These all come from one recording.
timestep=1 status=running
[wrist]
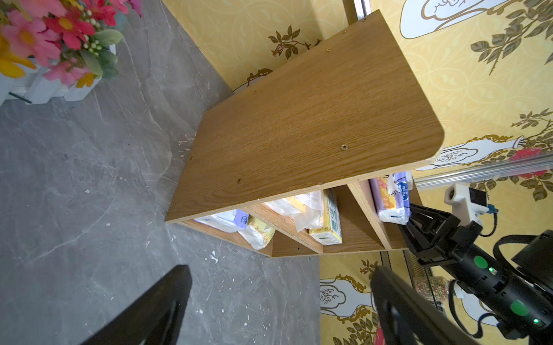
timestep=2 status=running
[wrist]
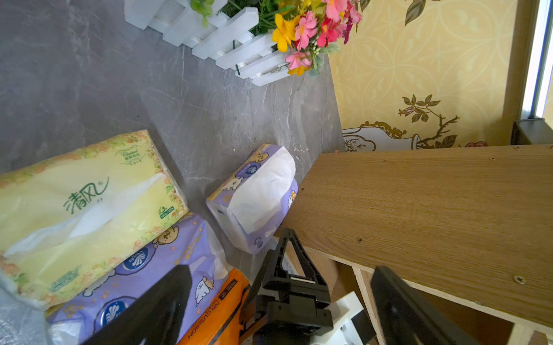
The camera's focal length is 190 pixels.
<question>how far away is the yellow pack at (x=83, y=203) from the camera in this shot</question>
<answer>14.6 centimetres.</answer>
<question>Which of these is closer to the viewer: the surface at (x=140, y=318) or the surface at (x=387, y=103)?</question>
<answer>The surface at (x=140, y=318).</answer>
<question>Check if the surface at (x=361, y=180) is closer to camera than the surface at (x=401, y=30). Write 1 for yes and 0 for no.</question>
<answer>1</answer>
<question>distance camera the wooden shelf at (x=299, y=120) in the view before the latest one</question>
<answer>27.4 centimetres.</answer>
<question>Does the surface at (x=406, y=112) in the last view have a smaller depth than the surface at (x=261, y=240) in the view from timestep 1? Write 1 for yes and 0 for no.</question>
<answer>0</answer>
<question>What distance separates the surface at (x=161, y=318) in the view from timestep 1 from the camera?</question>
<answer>8.1 centimetres.</answer>
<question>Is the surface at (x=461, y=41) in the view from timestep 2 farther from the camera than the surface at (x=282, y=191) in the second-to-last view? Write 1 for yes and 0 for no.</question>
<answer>1</answer>
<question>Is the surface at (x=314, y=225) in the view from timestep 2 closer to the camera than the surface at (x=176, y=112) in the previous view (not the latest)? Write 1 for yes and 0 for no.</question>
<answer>1</answer>
